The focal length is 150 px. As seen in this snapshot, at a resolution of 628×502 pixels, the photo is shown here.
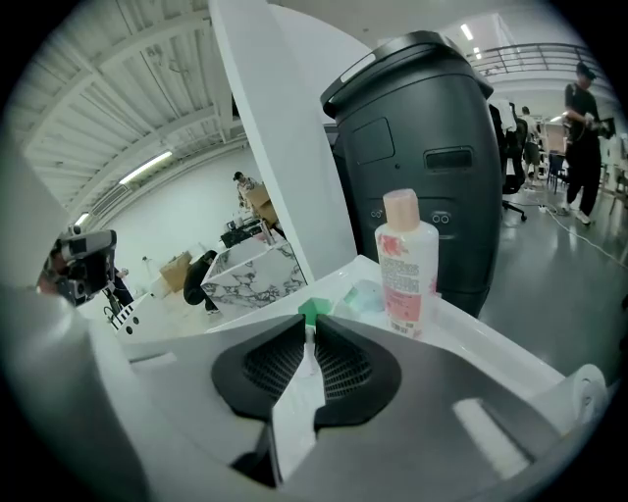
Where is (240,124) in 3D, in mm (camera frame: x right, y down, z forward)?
(-1438, -2468, 2275)

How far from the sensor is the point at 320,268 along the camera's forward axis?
60.4 cm

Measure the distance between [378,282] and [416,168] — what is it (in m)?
0.339

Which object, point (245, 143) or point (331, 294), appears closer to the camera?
point (331, 294)

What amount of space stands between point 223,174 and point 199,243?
75.67 inches

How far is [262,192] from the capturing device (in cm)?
161.6

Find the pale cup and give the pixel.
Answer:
(365,293)

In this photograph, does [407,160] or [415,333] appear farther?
[407,160]

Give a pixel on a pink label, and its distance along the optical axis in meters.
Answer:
(404, 264), 0.130 meters

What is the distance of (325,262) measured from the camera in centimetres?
60.7

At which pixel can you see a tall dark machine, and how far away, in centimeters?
(421,147), 29.9 centimeters

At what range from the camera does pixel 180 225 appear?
3047 mm

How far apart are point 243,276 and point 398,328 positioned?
646 millimetres

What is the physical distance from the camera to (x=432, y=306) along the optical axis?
0.143 m

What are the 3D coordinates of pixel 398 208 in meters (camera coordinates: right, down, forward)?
(0.077, -0.035, 0.120)

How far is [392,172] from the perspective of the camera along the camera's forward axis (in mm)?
406

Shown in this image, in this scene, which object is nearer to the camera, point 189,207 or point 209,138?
point 209,138

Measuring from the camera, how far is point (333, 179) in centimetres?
53.0

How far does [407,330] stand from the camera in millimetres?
159

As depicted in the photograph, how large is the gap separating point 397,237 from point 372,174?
0.448m

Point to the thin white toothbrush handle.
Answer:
[310,346]
